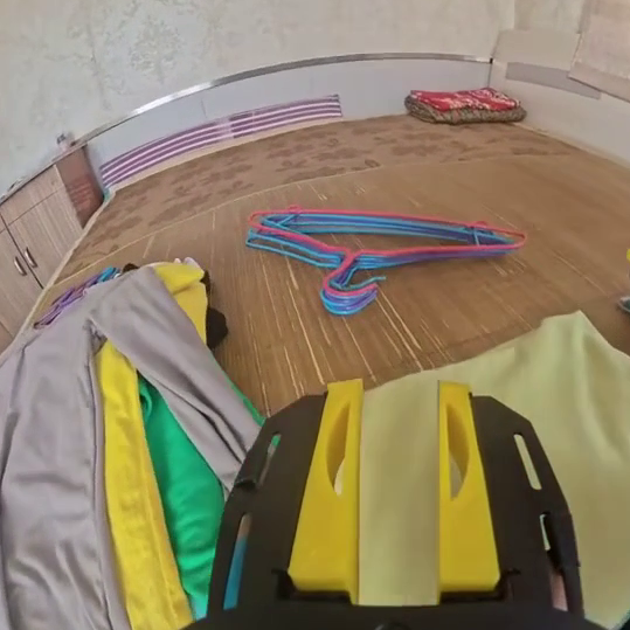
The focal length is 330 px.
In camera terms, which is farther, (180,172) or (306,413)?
(180,172)

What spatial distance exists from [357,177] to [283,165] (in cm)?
35.0

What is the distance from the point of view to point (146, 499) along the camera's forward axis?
0.798 ft

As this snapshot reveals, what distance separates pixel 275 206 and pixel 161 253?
0.286m

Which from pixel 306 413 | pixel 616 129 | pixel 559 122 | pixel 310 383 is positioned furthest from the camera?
pixel 559 122

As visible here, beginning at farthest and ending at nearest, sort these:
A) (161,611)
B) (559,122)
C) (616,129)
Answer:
(559,122) > (616,129) > (161,611)

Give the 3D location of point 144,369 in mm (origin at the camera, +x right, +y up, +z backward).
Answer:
(-175, -47, -319)

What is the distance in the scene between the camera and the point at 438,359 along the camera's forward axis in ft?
1.139

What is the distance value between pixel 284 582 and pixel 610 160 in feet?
5.294

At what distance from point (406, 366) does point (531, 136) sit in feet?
4.844

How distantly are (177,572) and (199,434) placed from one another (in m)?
0.125

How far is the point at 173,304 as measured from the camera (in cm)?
38.3

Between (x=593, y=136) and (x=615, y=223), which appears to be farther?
(x=593, y=136)

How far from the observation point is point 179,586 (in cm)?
19.3

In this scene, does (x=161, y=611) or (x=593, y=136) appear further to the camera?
(x=593, y=136)

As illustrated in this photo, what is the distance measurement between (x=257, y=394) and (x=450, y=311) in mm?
260

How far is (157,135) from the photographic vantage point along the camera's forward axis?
1.539 meters

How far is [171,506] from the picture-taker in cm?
24.9

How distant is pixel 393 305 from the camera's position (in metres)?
0.434

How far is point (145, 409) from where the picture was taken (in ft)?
1.036

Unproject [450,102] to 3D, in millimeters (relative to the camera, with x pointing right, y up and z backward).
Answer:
(581, 1087, -1397)

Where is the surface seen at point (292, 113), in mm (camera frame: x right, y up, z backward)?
(-169, 1043, -1615)

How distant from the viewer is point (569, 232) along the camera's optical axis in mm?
527
